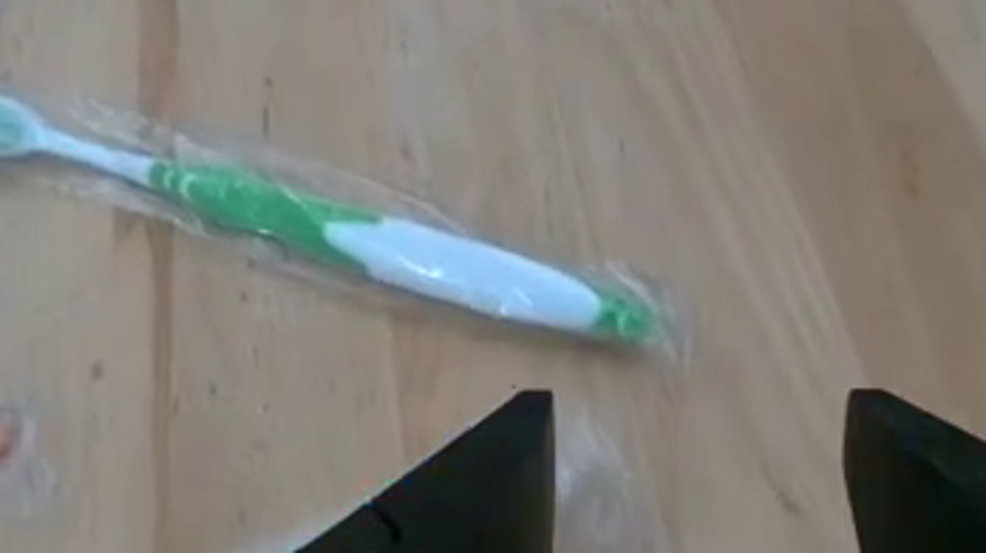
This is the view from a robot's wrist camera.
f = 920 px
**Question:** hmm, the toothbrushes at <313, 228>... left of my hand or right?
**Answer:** left

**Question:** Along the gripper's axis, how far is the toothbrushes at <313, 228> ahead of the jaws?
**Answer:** approximately 9.4 cm

